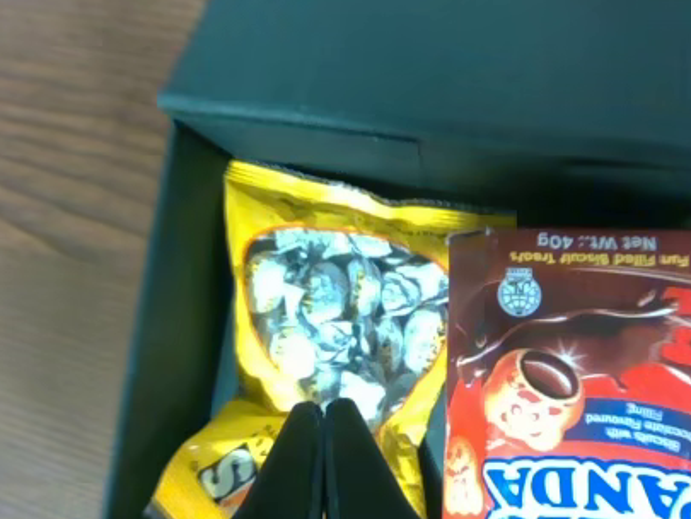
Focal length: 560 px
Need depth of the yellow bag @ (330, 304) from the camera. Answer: 20.0 cm
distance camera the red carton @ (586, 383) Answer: 14.9 cm
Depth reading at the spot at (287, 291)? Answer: 20.1 cm
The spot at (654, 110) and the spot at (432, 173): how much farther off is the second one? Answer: 3.7 cm
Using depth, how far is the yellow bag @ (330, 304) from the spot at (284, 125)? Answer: 6.8 cm
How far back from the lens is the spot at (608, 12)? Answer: 16.8 cm
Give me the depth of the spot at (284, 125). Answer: 16.3 cm
